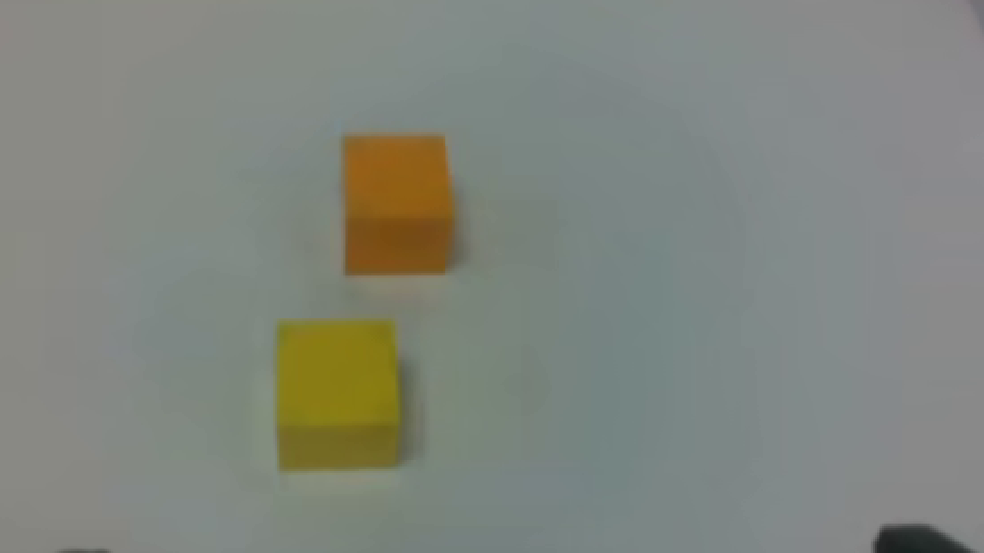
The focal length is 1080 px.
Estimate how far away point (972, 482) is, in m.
0.41
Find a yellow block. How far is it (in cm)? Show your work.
Pixel: (340, 395)
Endpoints: (339, 320), (339, 470)
Size in pixels = 470 − 320 = 150 px
True size ≈ 5.2 cm
Distance = focal length × true size ÷ size in pixels = 1080 × 5.2 ÷ 150 = 37.4 cm
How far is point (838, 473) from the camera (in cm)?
40.7
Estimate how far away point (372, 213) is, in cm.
39.9
